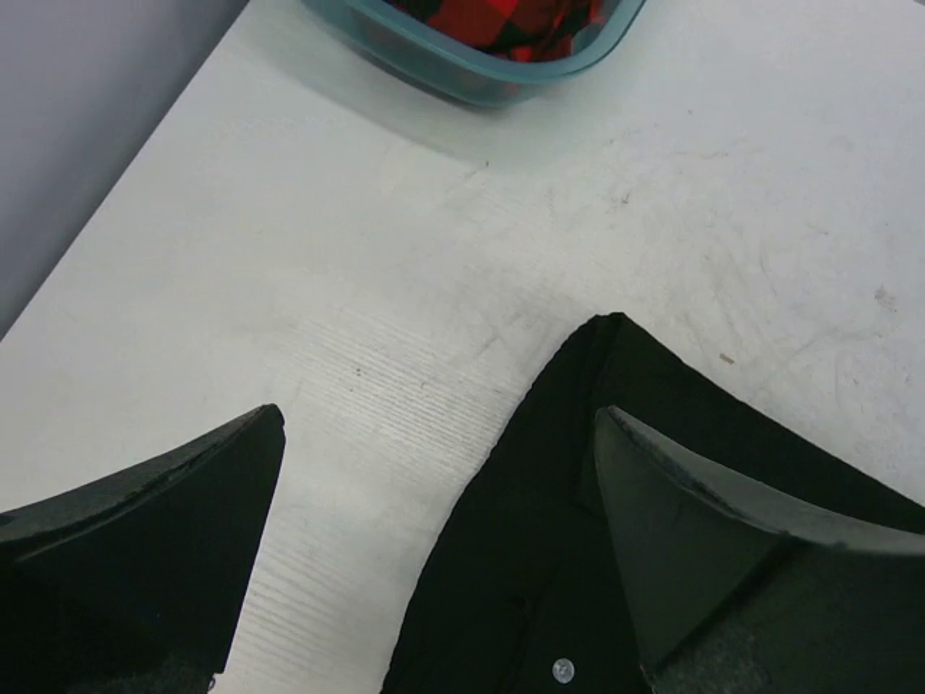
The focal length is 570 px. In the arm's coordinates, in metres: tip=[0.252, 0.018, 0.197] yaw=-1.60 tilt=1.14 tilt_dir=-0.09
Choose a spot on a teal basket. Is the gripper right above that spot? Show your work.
Teal basket: pixel (463, 84)
Where the gripper would land: (413, 461)
Gap right in the picture ≈ 0.021 m
Gap up in the picture ≈ 0.227 m
Picture right, in the arm's axes = (cos(yaw), sin(yaw)) = (cos(-1.60), sin(-1.60)) = (-0.029, -1.000)
Picture up, in the arm's axes = (-sin(yaw), cos(yaw)) = (1.000, -0.029)
Move = gap right × picture right + gap up × picture up = 0.021 × (-0.029, -1.000) + 0.227 × (1.000, -0.029) = (0.226, -0.028) m
New position = tip + move = (0.252, 0.018) + (0.226, -0.028) = (0.478, -0.010) m
Length of the move = √(0.226² + (-0.028)²) = 0.228 m
Lined up (within 0.02 m)? 0.228 ≥ 0.02, so no
